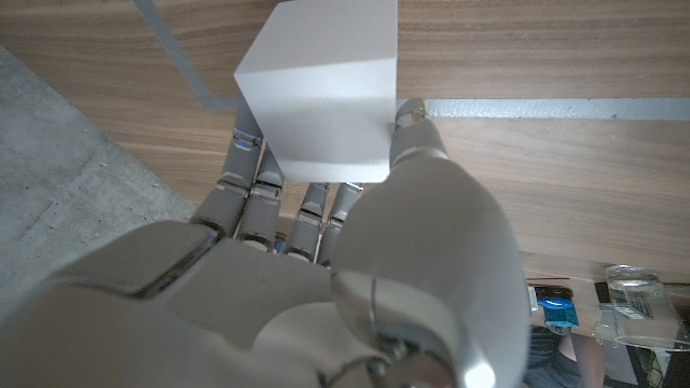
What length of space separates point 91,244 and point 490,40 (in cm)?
55.9

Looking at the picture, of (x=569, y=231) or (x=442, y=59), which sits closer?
(x=442, y=59)

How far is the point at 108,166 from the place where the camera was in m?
0.382

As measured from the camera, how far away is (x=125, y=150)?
1.320 feet

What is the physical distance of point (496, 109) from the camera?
205mm

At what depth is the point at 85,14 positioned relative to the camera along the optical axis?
0.213m

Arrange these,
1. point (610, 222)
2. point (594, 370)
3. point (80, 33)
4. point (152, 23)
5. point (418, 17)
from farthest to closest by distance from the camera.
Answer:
1. point (594, 370)
2. point (610, 222)
3. point (80, 33)
4. point (152, 23)
5. point (418, 17)

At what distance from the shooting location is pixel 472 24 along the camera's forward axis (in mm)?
161

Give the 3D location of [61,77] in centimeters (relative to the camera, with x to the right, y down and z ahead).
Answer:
(-32.9, -13.4, 28.3)

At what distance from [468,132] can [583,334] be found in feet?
4.260

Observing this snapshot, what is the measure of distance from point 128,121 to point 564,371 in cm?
175.0

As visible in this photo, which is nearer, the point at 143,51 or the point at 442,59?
the point at 442,59

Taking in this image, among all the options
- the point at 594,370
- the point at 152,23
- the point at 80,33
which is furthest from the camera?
the point at 594,370

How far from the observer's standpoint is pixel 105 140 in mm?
374

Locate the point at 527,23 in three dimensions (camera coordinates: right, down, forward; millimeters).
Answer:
(121, -105, 154)

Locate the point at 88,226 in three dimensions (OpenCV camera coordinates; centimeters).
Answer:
(-38.6, 3.8, 36.8)

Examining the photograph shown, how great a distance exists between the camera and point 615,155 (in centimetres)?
21.8

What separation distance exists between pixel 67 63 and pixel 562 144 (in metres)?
0.516

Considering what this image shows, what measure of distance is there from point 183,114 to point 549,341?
164.7 cm

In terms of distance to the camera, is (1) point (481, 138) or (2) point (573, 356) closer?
(1) point (481, 138)

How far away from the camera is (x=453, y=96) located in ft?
0.671

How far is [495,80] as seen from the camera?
7.34 inches

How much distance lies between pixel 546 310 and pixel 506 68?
795mm
